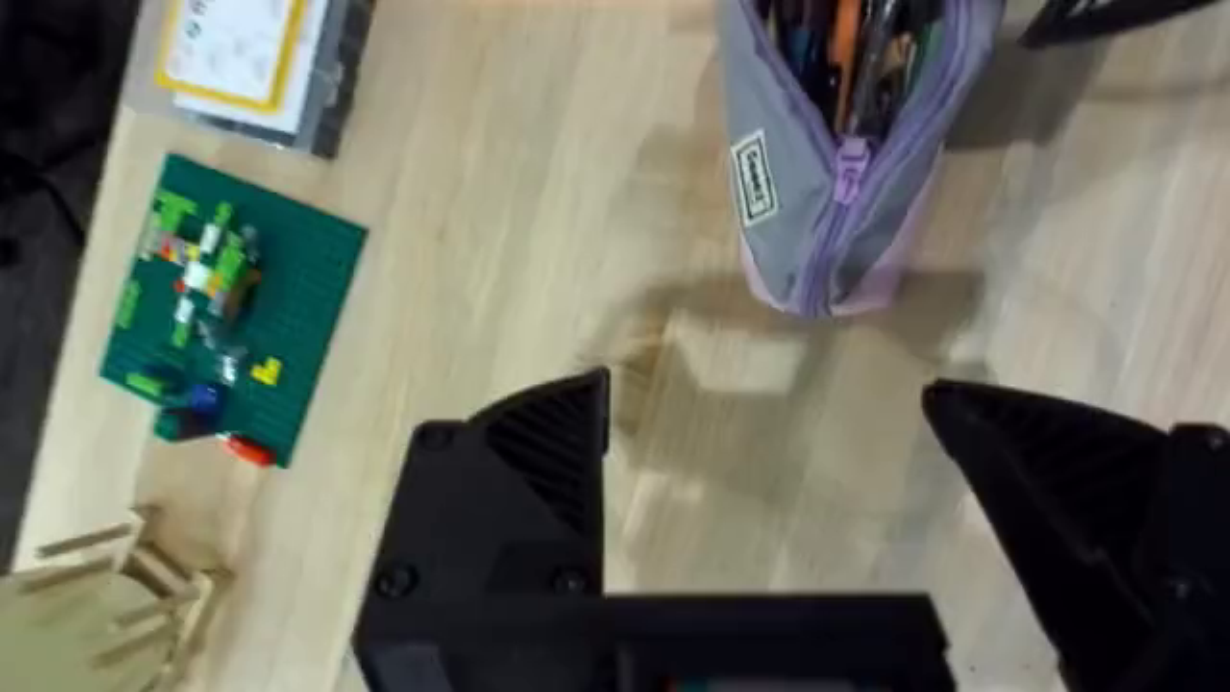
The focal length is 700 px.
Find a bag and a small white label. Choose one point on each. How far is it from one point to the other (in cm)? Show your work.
Bag: at (831, 195), depth ≈ 28.0 cm
Small white label: at (750, 154), depth ≈ 32.3 cm
Offset across the image ≈ 3.7 cm
Depth offset = 32.3 - 28.0 = 4.3 cm
Distance = √(offset across the image² + depth offset²) = √(3.7² + 4.3²) = 5.7 cm
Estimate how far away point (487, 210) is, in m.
0.409
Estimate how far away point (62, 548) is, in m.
0.408
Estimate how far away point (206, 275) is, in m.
0.427
